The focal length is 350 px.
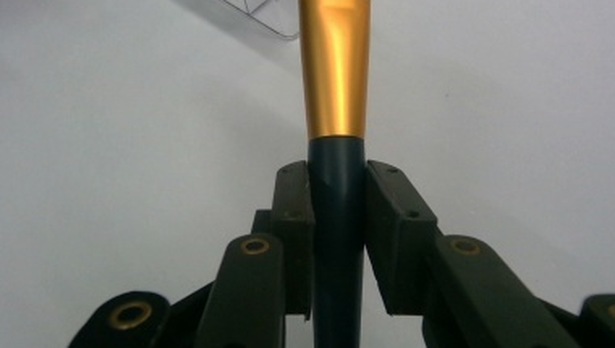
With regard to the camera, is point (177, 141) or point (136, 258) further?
point (177, 141)

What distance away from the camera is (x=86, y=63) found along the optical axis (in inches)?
10.20

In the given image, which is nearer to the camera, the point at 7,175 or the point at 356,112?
the point at 356,112

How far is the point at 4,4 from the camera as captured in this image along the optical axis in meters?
0.298

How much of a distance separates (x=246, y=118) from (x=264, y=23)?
0.081 m

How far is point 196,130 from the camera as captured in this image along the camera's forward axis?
0.737ft

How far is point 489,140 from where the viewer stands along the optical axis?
203 millimetres

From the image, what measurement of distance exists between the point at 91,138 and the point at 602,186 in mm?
303

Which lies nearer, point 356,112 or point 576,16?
point 356,112

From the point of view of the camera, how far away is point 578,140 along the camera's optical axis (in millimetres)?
198

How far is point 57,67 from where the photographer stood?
0.261 metres

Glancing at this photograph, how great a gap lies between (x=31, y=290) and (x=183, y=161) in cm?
10.7

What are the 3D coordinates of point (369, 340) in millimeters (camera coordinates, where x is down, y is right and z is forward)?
(78, 29, 165)

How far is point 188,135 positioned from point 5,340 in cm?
14.5

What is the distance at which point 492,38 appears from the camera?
23.4 centimetres

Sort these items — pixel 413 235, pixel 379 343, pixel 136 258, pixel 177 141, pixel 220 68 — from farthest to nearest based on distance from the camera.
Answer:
pixel 220 68 > pixel 177 141 > pixel 136 258 > pixel 379 343 > pixel 413 235

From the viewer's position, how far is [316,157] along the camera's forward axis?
92mm

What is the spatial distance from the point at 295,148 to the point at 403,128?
0.066m

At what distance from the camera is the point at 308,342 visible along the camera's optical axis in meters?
0.167

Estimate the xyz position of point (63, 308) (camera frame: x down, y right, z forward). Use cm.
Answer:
(7.1, -12.9, 18.4)

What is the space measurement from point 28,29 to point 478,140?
0.348 m

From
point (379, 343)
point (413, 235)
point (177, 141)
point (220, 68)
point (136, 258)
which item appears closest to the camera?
point (413, 235)

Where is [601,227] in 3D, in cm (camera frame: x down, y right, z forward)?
(2.7, 14.8, 17.7)
